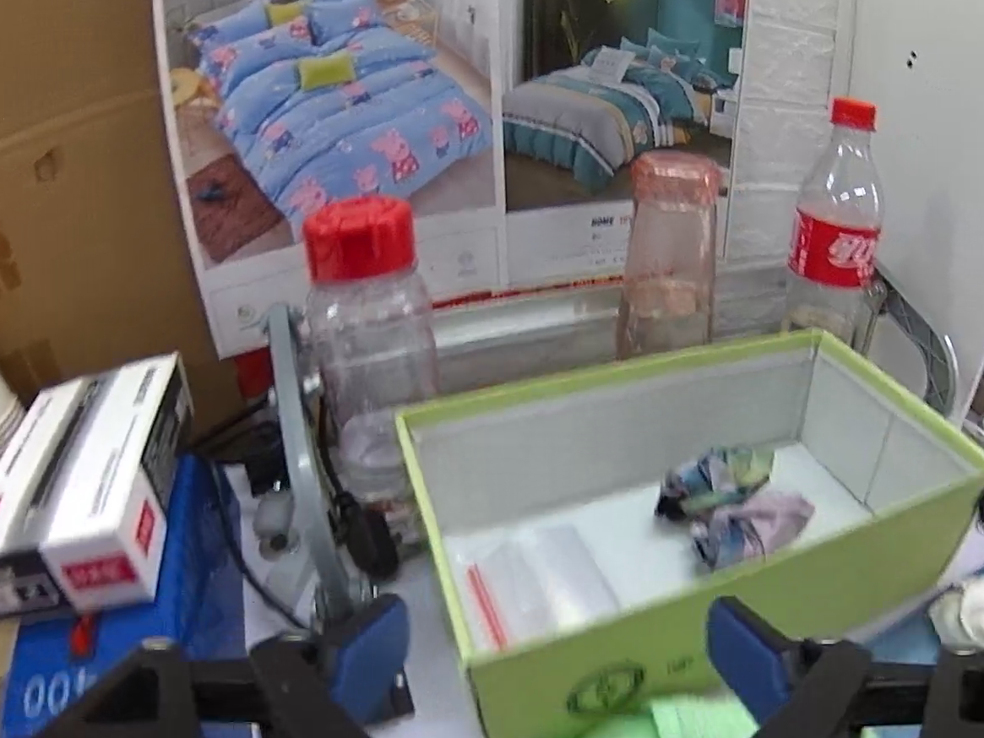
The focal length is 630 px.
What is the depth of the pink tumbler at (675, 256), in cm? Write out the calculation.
Real span: about 5.4 cm
Opposite edges: (626, 252), (716, 260)
Span in the image = sqrt((716 - 626)^2 + (260 - 252)^2) = 90 px
Depth = focal length * real span / span in the image = 630 * 5.4 / 90 = 37.8 cm
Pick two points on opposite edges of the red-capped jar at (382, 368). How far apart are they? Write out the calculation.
Real span: about 6.2 cm
Opposite edges: (322, 381), (437, 358)
Span in the image = sqrt((437 - 322)^2 + (381 - 358)^2) = 117 px
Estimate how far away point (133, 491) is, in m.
0.219
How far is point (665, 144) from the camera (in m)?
0.429
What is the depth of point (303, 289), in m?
0.371
